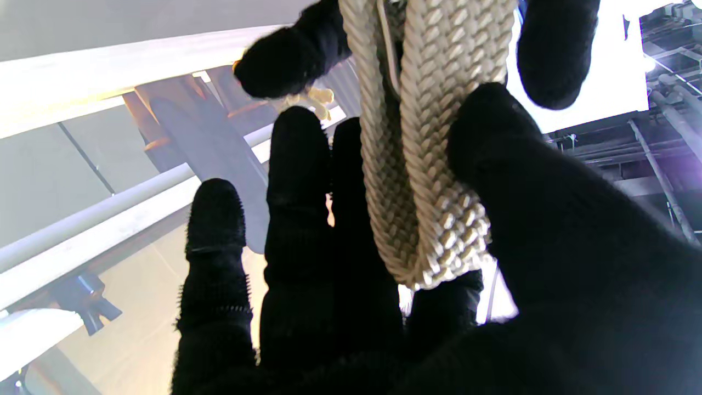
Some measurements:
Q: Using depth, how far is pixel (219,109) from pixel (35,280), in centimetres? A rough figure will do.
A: 27 cm
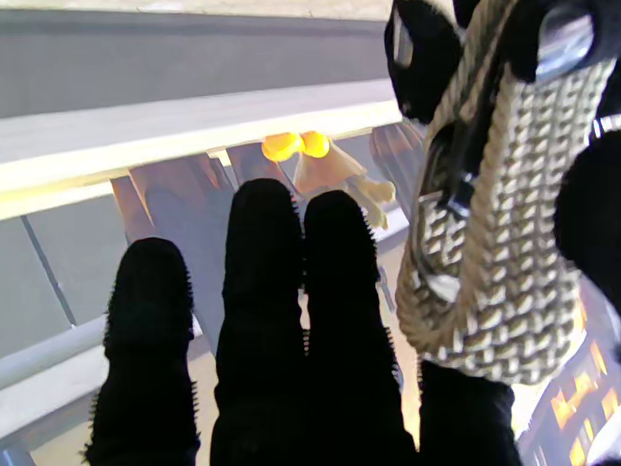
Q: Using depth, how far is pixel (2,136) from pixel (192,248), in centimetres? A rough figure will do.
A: 15 cm
